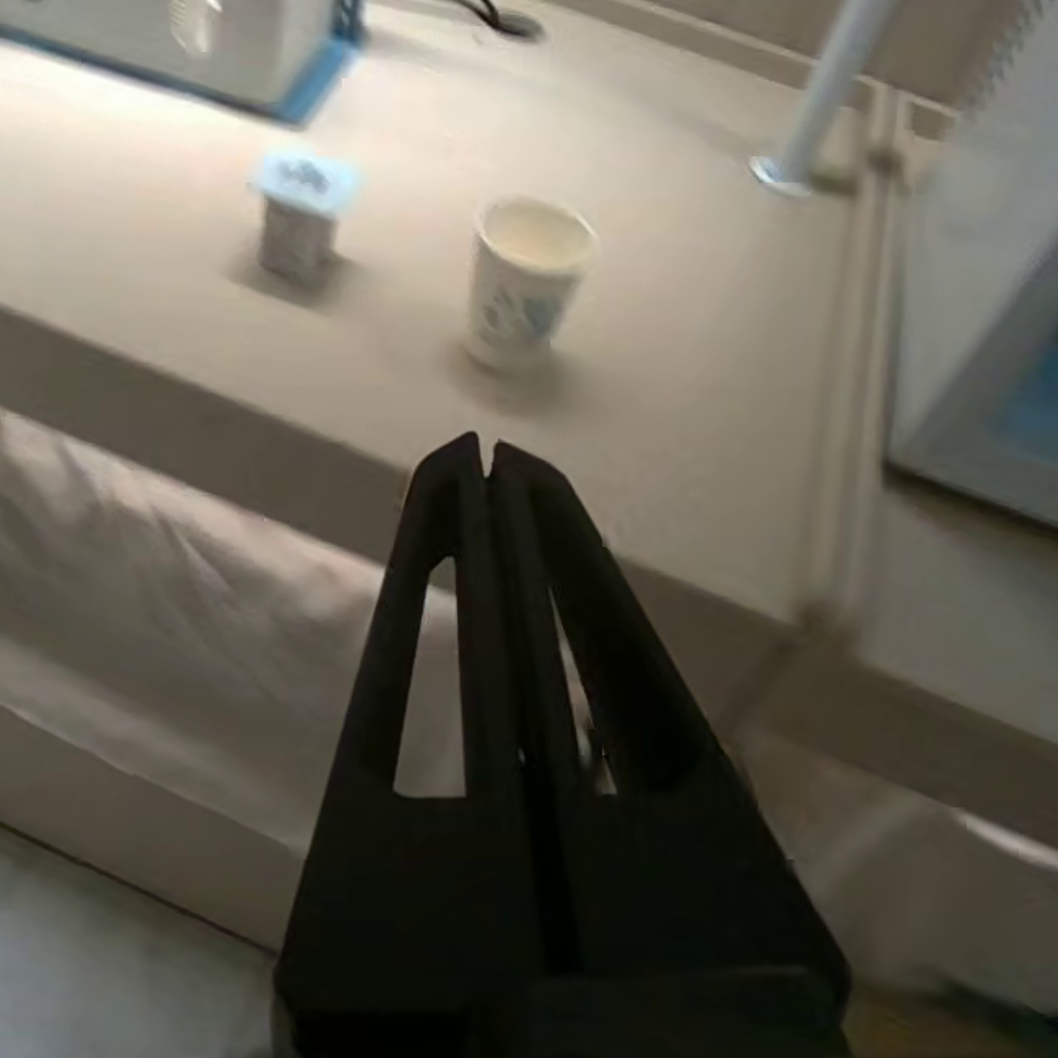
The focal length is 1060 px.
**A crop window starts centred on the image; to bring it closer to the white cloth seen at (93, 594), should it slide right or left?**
left

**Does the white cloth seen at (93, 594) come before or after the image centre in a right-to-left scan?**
after

